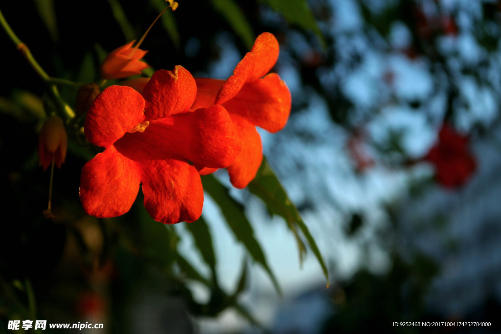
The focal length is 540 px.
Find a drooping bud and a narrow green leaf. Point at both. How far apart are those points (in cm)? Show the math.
Drooping bud: pixel (52, 143), depth ≈ 18.9 cm
Narrow green leaf: pixel (284, 209), depth ≈ 20.8 cm
Difference in the image plane ≈ 8.6 cm
Depth difference = 20.8 − 18.9 = 1.9 cm
Distance = √(difference in the image plane² + depth difference²) = √(8.6² + 1.9²) = 8.8 cm
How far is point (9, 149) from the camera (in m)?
0.256
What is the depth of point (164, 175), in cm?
18.2
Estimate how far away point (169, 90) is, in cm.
17.1
